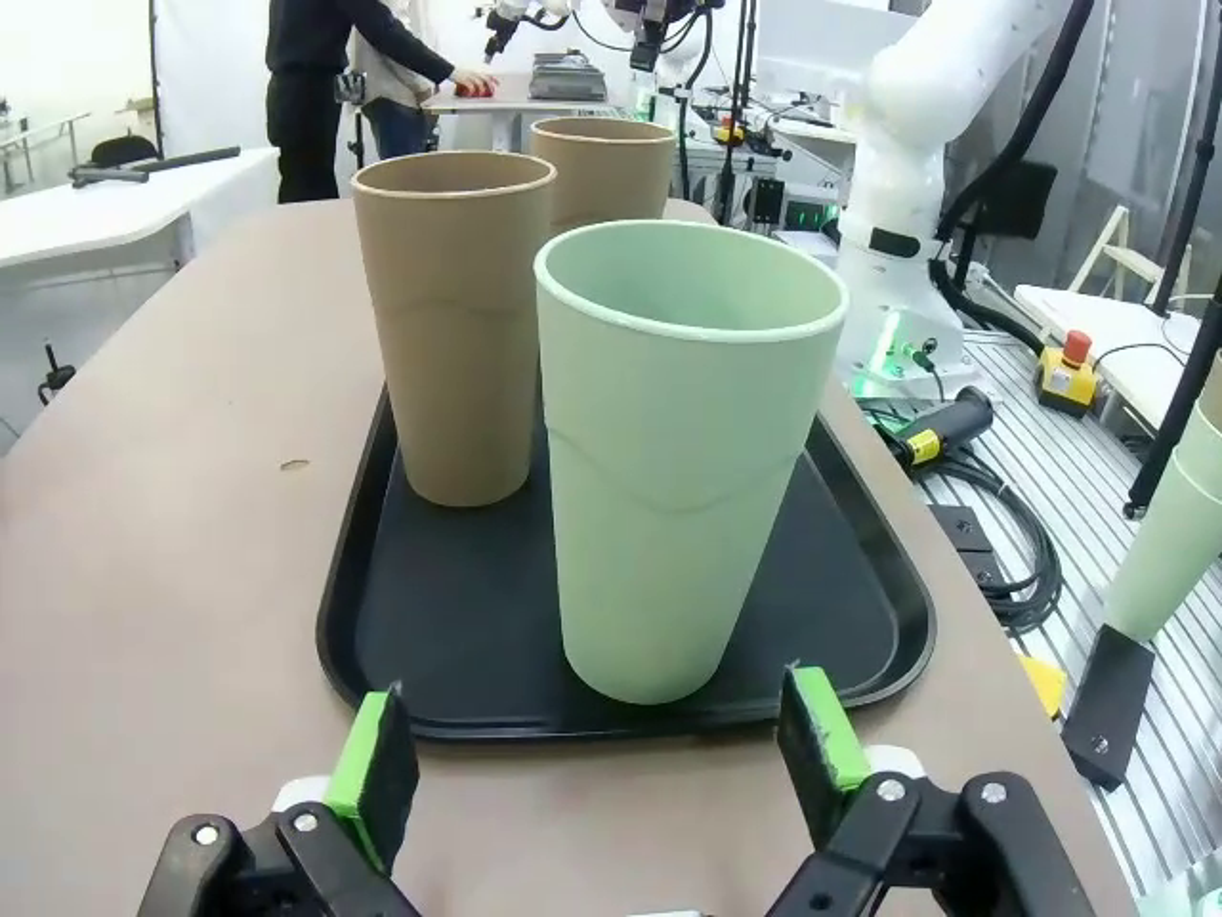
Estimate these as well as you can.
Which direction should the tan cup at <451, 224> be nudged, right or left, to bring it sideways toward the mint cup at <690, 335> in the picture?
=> Right
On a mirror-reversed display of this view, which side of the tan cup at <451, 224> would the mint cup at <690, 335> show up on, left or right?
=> Left
